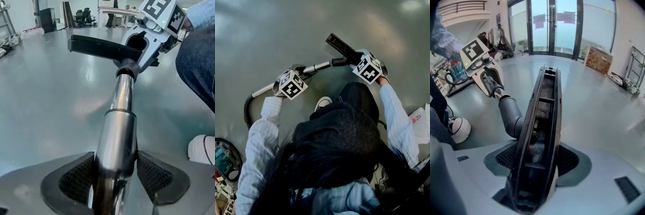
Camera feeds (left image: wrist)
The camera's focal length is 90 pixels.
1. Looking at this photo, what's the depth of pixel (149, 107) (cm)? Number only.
23.7
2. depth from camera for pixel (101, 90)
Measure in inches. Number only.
10.6
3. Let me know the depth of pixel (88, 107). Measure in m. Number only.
0.227
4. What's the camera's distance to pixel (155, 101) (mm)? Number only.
252
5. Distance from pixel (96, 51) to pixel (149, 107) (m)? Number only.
0.195
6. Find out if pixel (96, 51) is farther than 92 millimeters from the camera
Yes.
